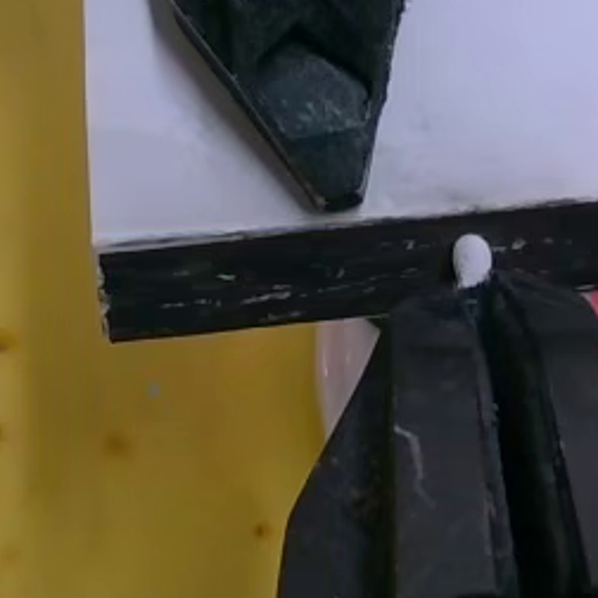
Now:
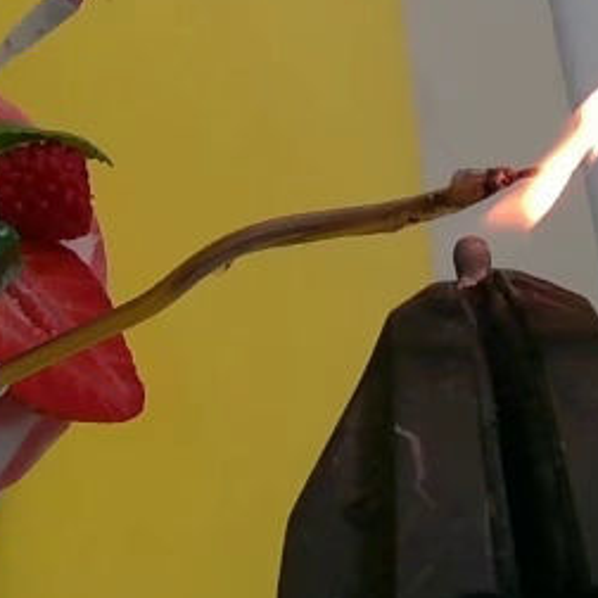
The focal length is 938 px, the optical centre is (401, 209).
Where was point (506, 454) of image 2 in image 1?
on the gripper
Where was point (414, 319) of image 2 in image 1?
on the gripper
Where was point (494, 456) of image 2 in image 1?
on the gripper
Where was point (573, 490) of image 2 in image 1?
on the gripper
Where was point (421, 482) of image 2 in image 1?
on the gripper
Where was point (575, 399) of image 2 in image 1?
on the gripper
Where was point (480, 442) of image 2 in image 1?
on the gripper
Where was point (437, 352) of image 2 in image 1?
on the gripper
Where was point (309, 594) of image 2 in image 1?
on the gripper
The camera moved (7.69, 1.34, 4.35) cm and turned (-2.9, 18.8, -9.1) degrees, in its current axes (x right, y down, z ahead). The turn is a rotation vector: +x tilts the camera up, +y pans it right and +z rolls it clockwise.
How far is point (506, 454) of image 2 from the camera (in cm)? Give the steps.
Match in image 1: it moves with the camera, so can't triangulate
Estimated depth: about 7.4 cm
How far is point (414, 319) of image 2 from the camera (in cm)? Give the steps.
Match in image 1: it moves with the camera, so can't triangulate
Estimated depth: about 8.2 cm
